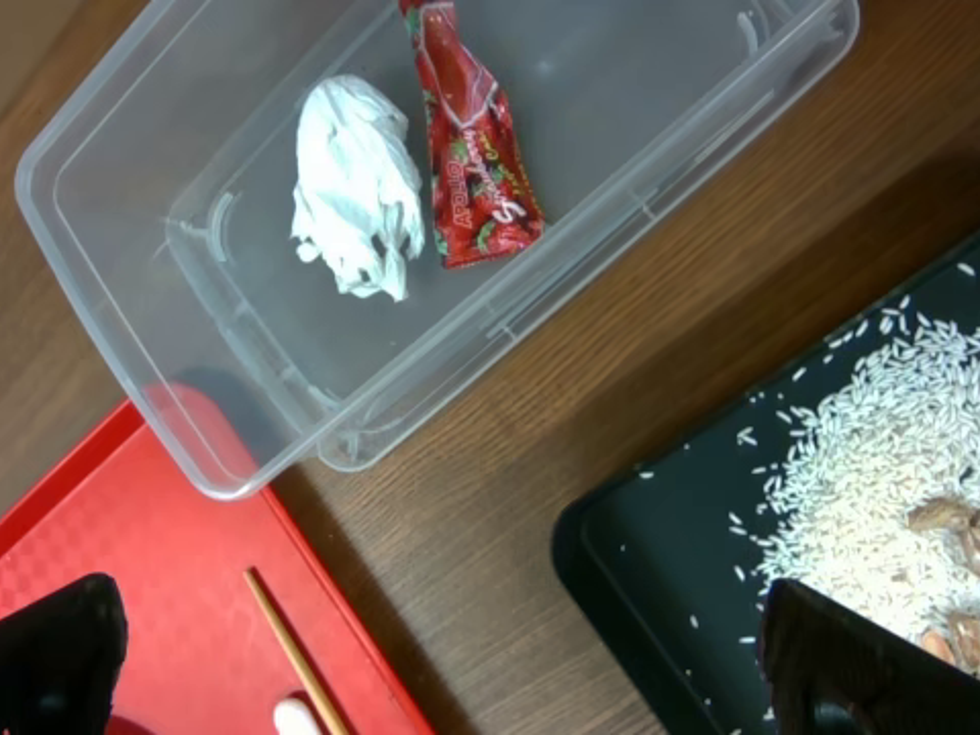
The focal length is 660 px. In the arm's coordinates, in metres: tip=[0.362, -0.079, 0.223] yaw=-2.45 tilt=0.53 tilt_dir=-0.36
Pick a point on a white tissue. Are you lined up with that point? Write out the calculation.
White tissue: pixel (356, 184)
Where the gripper would land: (578, 453)
Error right in the image ≈ -0.101 m
Error up in the image ≈ 0.127 m
Image right, in the arm's axes = (cos(yaw), sin(yaw)) = (cos(-2.45), sin(-2.45)) = (-0.770, -0.638)
Image up, in the arm's axes = (-sin(yaw), cos(yaw)) = (0.638, -0.770)
Move = error right × image right + error up × image up = -0.101 × (-0.770, -0.638) + 0.127 × (0.638, -0.770) = (0.159, -0.033) m
Target = tip + move = (0.362, -0.079) + (0.159, -0.033) = (0.521, -0.112) m
Distance to move = √(0.159² + (-0.033)²) = 0.162 m
Lined up (within 0.02 m)? 0.162 ≥ 0.02, so no
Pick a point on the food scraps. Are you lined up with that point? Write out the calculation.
Food scraps: pixel (899, 460)
Where the gripper would land: (578, 453)
Error right in the image ≈ 0.133 m
Error up in the image ≈ 0.001 m
Image right, in the arm's axes = (cos(yaw), sin(yaw)) = (cos(-2.45), sin(-2.45)) = (-0.770, -0.638)
Image up, in the arm's axes = (-sin(yaw), cos(yaw)) = (0.638, -0.770)
Move = error right × image right + error up × image up = 0.133 × (-0.770, -0.638) + 0.001 × (0.638, -0.770) = (-0.102, -0.086) m
Target = tip + move = (0.362, -0.079) + (-0.102, -0.086) = (0.260, -0.165) m
Distance to move = √((-0.102)² + (-0.086)²) = 0.133 m
Lined up (within 0.02 m)? 0.133 ≥ 0.02, so no
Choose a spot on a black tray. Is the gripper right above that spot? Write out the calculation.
Black tray: pixel (652, 552)
Where the gripper would land: (578, 453)
Error right in the image ≈ 0.034 m
Error up in the image ≈ -0.045 m
Image right, in the arm's axes = (cos(yaw), sin(yaw)) = (cos(-2.45), sin(-2.45)) = (-0.770, -0.638)
Image up, in the arm's axes = (-sin(yaw), cos(yaw)) = (0.638, -0.770)
Move = error right × image right + error up × image up = 0.034 × (-0.770, -0.638) + (-0.045) × (0.638, -0.770) = (-0.055, 0.013) m
Target = tip + move = (0.362, -0.079) + (-0.055, 0.013) = (0.307, -0.066) m
Distance to move = √((-0.055)² + 0.013²) = 0.057 m
Lined up (within 0.02 m)? 0.057 ≥ 0.02, so no
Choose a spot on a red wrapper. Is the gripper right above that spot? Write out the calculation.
Red wrapper: pixel (468, 133)
Where the gripper would land: (578, 453)
Error right in the image ≈ -0.049 m
Error up in the image ≈ 0.151 m
Image right, in the arm's axes = (cos(yaw), sin(yaw)) = (cos(-2.45), sin(-2.45)) = (-0.770, -0.638)
Image up, in the arm's axes = (-sin(yaw), cos(yaw)) = (0.638, -0.770)
Move = error right × image right + error up × image up = -0.049 × (-0.770, -0.638) + 0.151 × (0.638, -0.770) = (0.134, -0.085) m
Target = tip + move = (0.362, -0.079) + (0.134, -0.085) = (0.496, -0.164) m
Distance to move = √(0.134² + (-0.085)²) = 0.159 m
Lined up (within 0.02 m)? 0.159 ≥ 0.02, so no
